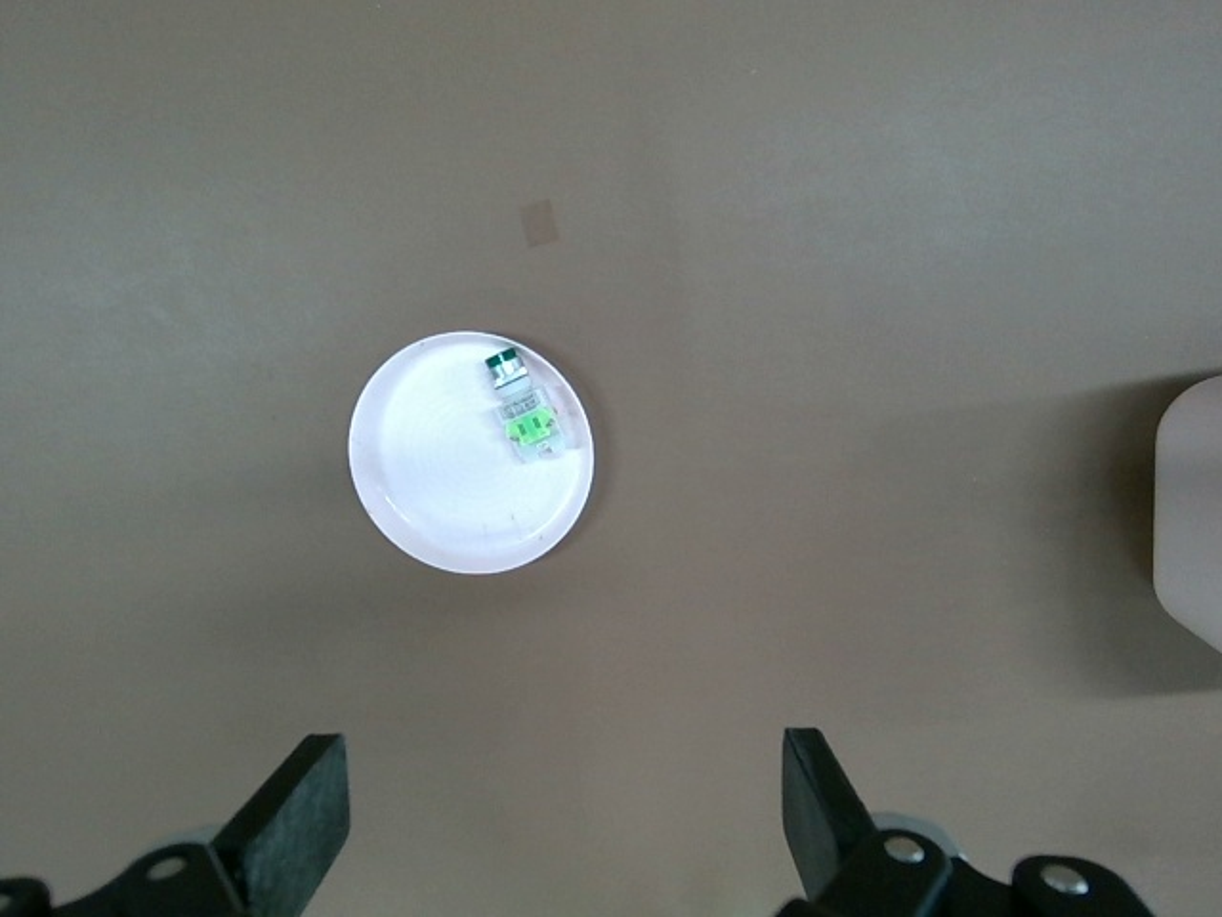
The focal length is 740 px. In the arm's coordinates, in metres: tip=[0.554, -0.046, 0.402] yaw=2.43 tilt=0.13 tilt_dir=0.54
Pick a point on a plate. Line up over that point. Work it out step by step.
Plate: at (443, 482)
Where the gripper would land: (625, 433)
Error right in the image: about -0.142 m
Error up in the image: about -0.036 m
Image right, in the arm's axes = (cos(yaw), sin(yaw)) = (cos(2.43), sin(2.43)) = (-0.757, 0.653)
Image up, in the arm's axes = (-sin(yaw), cos(yaw)) = (-0.653, -0.757)
Move = error right * image right + error up * image up = -0.142 * (-0.757, 0.653) + (-0.036) * (-0.653, -0.757) = (0.131, -0.065) m
New position = tip + move = (0.554, -0.046) + (0.131, -0.065) = (0.685, -0.111) m
Distance to move = sqrt(0.131^2 + (-0.065)^2) = 0.146 m
Lined up before moving (within 0.02 m)? 0.146 >= 0.02, so no
